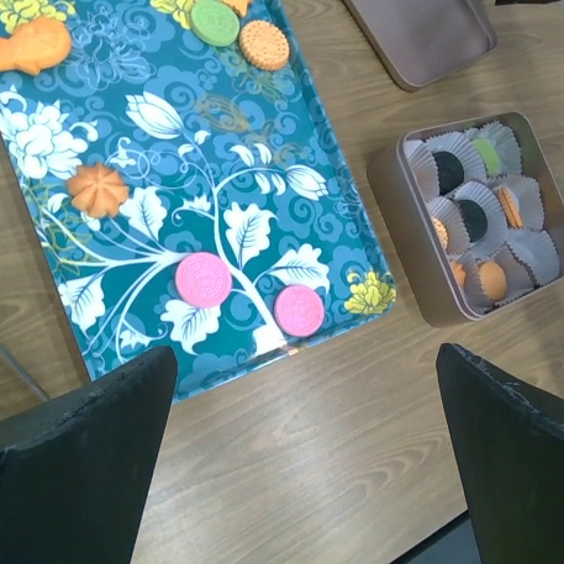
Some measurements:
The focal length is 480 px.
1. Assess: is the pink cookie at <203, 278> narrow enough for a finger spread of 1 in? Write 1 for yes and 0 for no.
0
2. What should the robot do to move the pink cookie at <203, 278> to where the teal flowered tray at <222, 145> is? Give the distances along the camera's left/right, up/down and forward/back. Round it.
0 in right, 5 in up, 1 in forward
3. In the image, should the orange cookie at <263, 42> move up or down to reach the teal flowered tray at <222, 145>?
down
